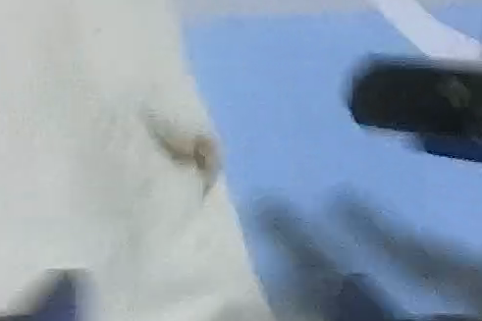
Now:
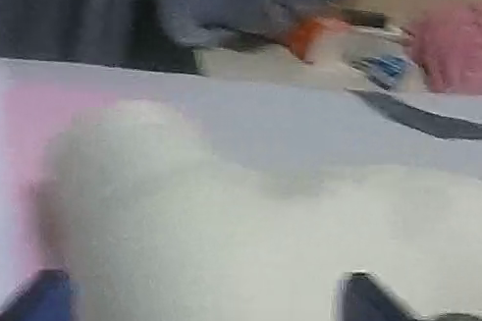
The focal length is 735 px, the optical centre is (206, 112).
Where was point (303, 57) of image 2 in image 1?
out of view
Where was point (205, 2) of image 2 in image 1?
out of view
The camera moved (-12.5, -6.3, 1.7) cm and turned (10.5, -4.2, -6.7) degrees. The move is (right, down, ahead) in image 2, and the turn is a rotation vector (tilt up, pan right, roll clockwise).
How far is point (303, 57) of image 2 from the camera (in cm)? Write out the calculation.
Match in image 1: out of view, so can't triangulate
Depth by eye ≈ 122.4 cm
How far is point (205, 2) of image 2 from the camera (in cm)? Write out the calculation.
Match in image 1: out of view, so can't triangulate
Depth by eye ≈ 118.9 cm
